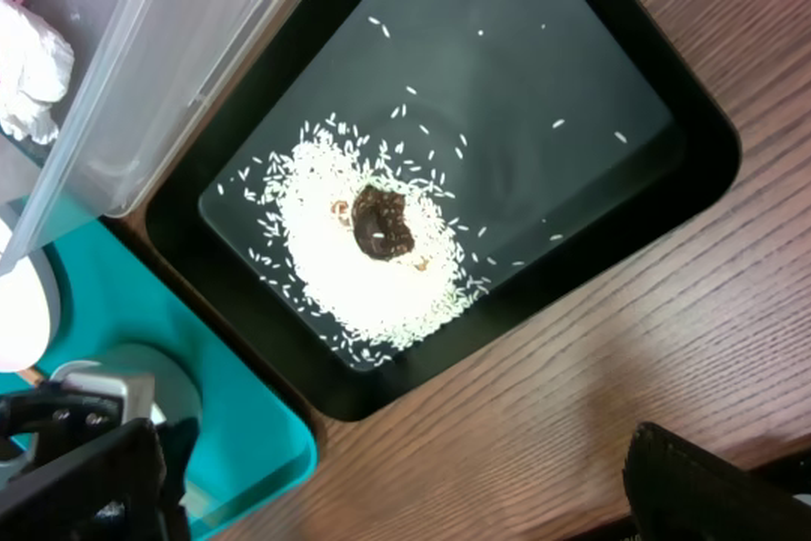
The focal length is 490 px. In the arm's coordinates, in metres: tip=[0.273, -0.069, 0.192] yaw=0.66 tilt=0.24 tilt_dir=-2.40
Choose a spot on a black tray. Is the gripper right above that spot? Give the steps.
Black tray: pixel (660, 182)
Where the gripper would land: (479, 181)
Gap right in the picture ≈ 0.089 m
Gap up in the picture ≈ 0.007 m
Picture right, in the arm's axes = (cos(yaw), sin(yaw)) = (cos(0.66), sin(0.66)) = (0.790, 0.613)
Picture up, in the arm's axes = (-sin(yaw), cos(yaw)) = (-0.613, 0.790)
Move = gap right × picture right + gap up × picture up = 0.089 × (0.790, 0.613) + 0.007 × (-0.613, 0.790) = (0.066, 0.060) m
Target = tip + move = (0.273, -0.069) + (0.066, 0.060) = (0.339, -0.009) m
Length of the move = √(0.066² + 0.060²) = 0.089 m
Lined up (within 0.02 m)? 0.089 ≥ 0.02, so no
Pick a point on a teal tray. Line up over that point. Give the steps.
Teal tray: pixel (256, 451)
Where the gripper would land: (479, 181)
Gap right in the picture ≈ -0.168 m
Gap up in the picture ≈ -0.248 m
Picture right, in the arm's axes = (cos(yaw), sin(yaw)) = (cos(0.66), sin(0.66)) = (0.790, 0.613)
Picture up, in the arm's axes = (-sin(yaw), cos(yaw)) = (-0.613, 0.790)
Move = gap right × picture right + gap up × picture up = -0.168 × (0.790, 0.613) + (-0.248) × (-0.613, 0.790) = (0.019, -0.299) m
Target = tip + move = (0.273, -0.069) + (0.019, -0.299) = (0.292, -0.368) m
Length of the move = √(0.019² + (-0.299)²) = 0.300 m
Lined up before moving (within 0.02 m)? 0.300 ≥ 0.02, so no
